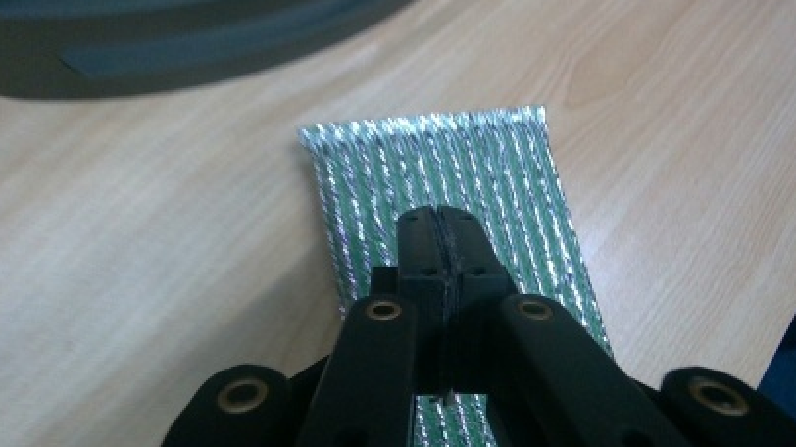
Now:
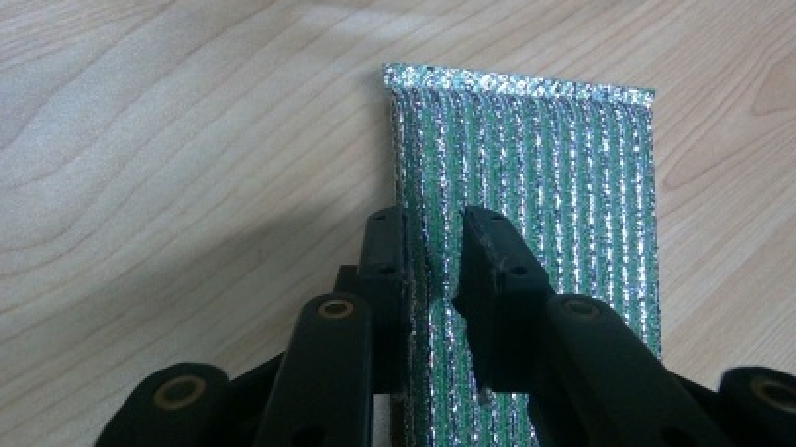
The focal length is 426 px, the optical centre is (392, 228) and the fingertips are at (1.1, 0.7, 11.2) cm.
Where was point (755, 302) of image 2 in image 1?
[629, 284]
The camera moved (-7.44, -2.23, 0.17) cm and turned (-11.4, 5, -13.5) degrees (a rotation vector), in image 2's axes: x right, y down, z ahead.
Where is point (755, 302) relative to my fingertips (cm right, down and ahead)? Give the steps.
In image 1: (629, 284)
Lens distortion: small
With the camera's turn undone = (629, 284) rotated by (11.4, -5, 13.5) degrees = (570, 245)
Parallax in x = 570 − 755 = -185 px
Pixels from centre = 570 − 392 = 178 px
Depth = (focal length × move right − pixels from centre × move ahead) / parallax = (426 × (-7.44) − 178 × 0.17) / (-185) = (-3169.44 − 30.26) / (-185) = -3199.7 / (-185) = 17.3 cm
Right of the camera ≈ 15.0 cm
Down from the camera ≈ 3.1 cm
Offset = (right, down, depth) − fingertips = (15.0, 3.1, 17.3) − (1.1, 0.7, 11.2) = (13.9, 2.4, 6.1) cm
Between the fingers? no
